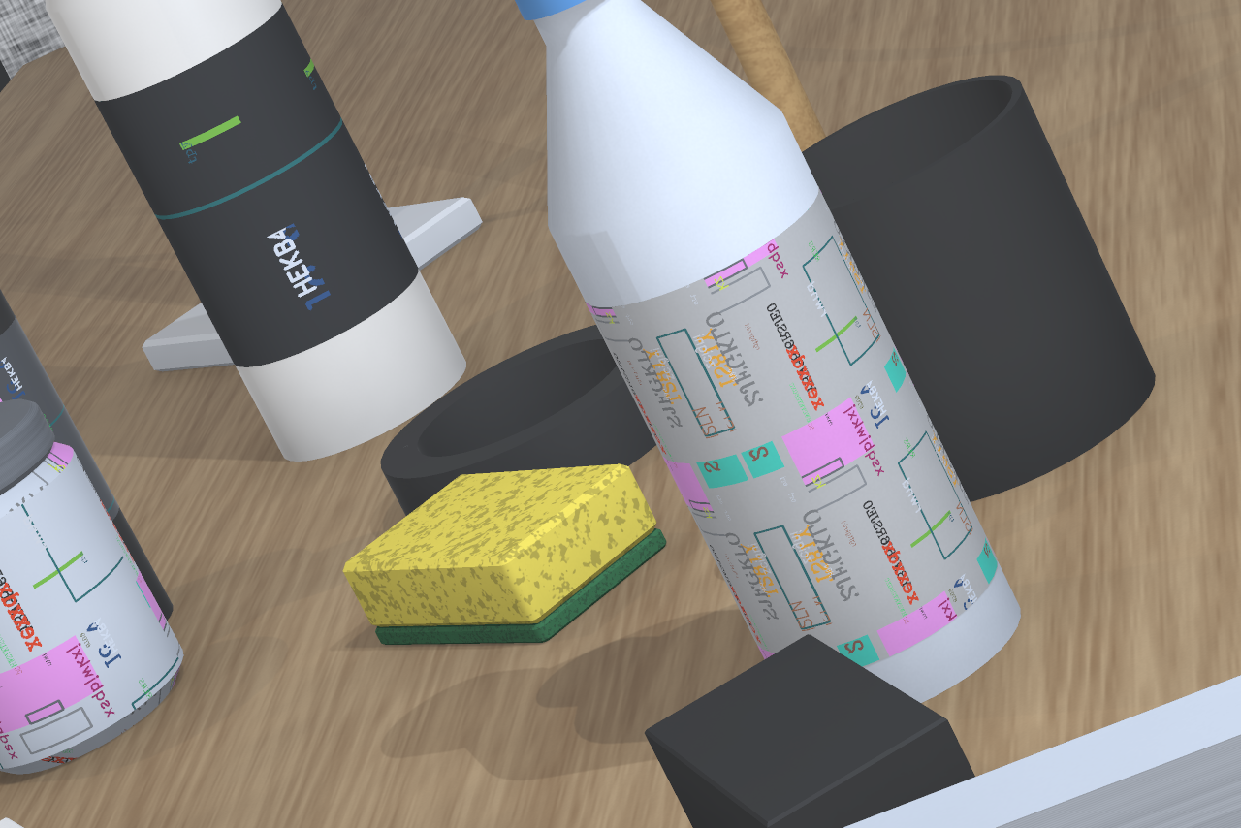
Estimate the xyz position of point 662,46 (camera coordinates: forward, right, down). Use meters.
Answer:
(1.046, 0.010, -0.091)

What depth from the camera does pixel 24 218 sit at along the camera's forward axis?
7.265 feet

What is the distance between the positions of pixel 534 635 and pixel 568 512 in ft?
0.125

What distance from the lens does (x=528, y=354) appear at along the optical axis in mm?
1444

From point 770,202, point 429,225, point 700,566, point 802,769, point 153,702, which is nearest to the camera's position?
point 802,769

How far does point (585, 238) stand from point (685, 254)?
27 mm

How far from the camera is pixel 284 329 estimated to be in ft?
4.983

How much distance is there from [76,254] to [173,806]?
32.96 inches

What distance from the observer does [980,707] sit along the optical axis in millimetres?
1056

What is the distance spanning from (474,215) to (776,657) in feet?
2.357

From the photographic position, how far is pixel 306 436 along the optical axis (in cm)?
153.7

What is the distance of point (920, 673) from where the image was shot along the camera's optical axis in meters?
1.074

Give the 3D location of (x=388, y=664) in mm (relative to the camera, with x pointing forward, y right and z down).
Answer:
(1294, -71, 76)

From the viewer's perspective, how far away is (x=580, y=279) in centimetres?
106.2

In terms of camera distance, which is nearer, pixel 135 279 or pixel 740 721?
pixel 740 721

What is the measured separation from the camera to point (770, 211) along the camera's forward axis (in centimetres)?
104.4

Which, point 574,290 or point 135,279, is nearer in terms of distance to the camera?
point 574,290
